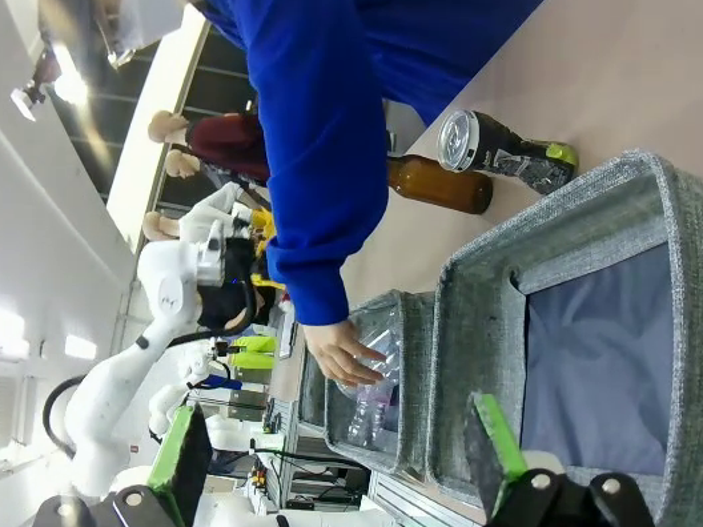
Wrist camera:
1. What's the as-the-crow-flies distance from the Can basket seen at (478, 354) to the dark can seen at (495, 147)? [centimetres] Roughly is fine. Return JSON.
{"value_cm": 21}
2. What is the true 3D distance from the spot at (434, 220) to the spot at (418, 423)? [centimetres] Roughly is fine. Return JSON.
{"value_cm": 34}
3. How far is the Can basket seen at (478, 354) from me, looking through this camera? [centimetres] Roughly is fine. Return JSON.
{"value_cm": 47}
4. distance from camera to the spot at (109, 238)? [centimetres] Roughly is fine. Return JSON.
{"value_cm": 467}
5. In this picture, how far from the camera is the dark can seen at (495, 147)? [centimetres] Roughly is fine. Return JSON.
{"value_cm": 39}
